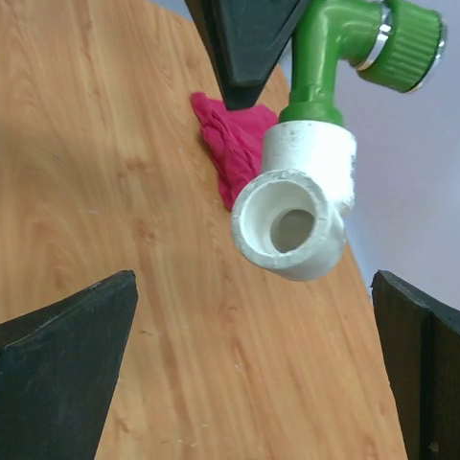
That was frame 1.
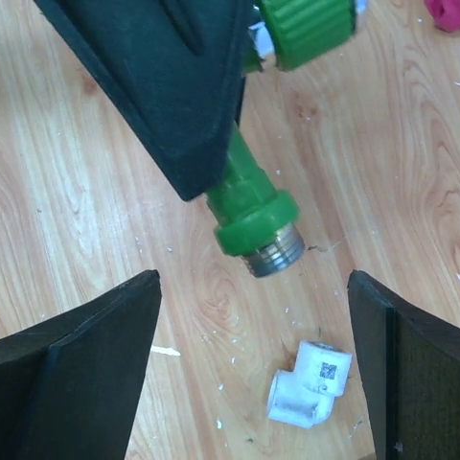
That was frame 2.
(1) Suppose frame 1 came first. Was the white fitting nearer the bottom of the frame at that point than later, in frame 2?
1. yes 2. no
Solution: 2
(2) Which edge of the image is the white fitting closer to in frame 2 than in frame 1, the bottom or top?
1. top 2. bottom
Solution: 2
